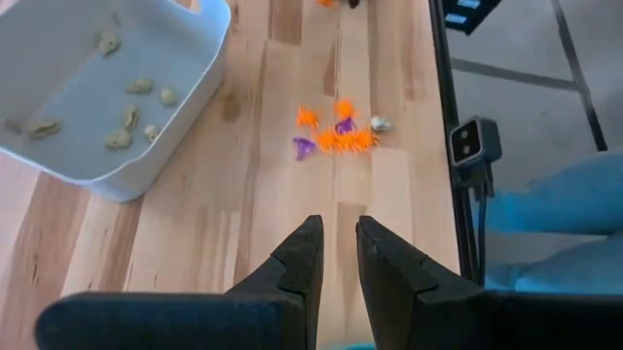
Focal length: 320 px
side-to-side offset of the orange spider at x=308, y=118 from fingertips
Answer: 1.7 cm to the left
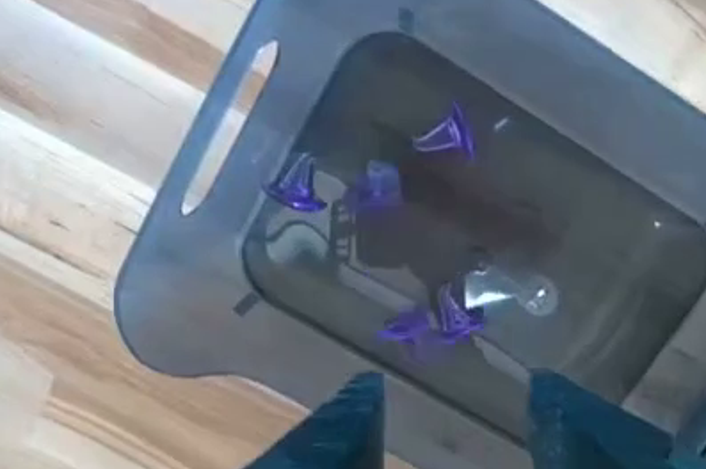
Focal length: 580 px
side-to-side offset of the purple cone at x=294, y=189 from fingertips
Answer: 5.7 cm to the left
